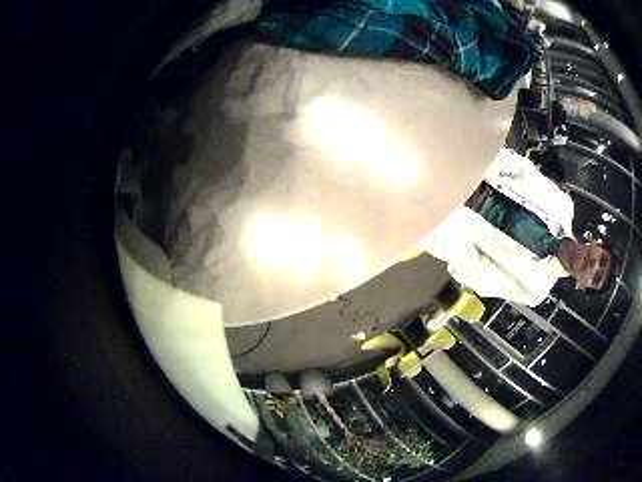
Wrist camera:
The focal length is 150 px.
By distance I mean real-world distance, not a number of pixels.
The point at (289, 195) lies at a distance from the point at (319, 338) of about 1.99 meters.
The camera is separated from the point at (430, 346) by 2.11 meters.
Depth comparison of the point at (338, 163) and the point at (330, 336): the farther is the point at (330, 336).
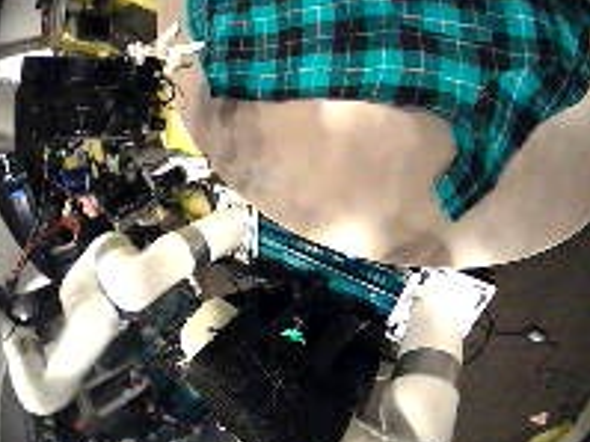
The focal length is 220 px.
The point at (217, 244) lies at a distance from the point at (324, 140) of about 0.30 meters.
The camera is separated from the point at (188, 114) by 0.41 meters.
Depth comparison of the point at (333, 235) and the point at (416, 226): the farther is the point at (333, 235).
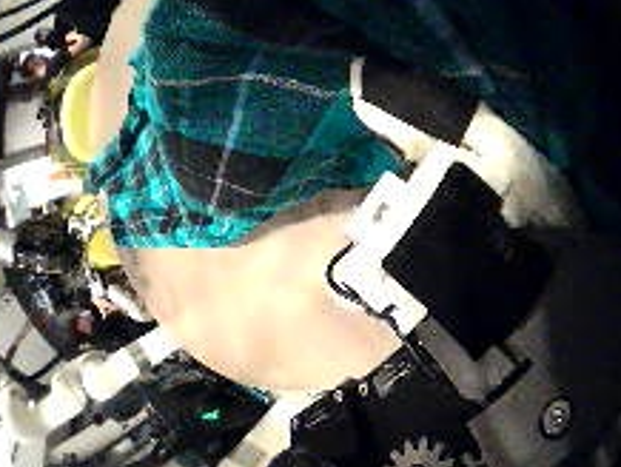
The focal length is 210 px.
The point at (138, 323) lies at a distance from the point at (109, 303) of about 0.31 meters.
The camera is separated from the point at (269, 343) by 0.24 meters.
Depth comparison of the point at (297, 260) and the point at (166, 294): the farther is the point at (166, 294).
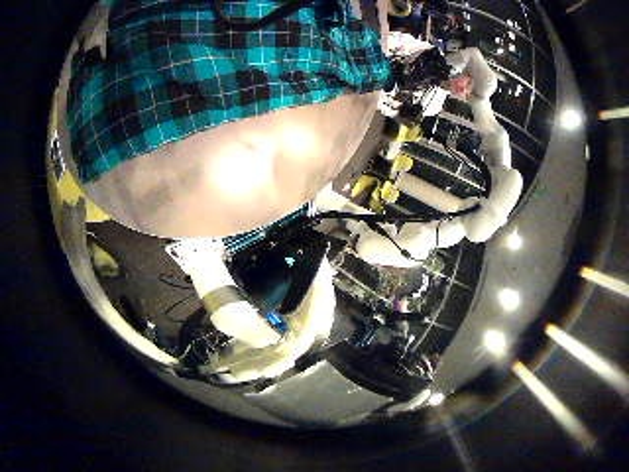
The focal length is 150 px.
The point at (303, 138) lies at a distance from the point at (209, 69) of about 0.23 meters.
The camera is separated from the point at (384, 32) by 0.41 meters.
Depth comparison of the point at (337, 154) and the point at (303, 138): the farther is the point at (337, 154).
